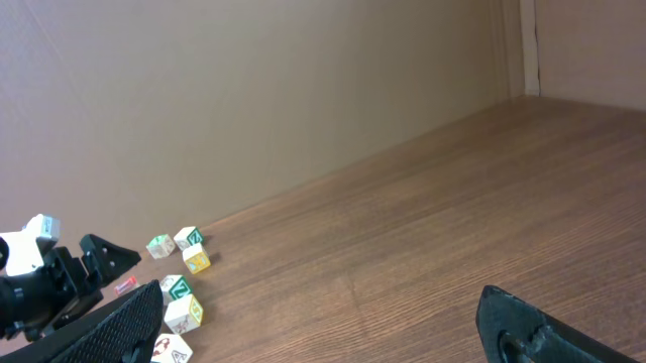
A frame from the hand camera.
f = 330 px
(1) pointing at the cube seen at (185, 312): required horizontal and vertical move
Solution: 15.5 cm to the left, 21.9 cm down
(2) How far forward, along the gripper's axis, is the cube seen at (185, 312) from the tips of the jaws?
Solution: 20.3 cm
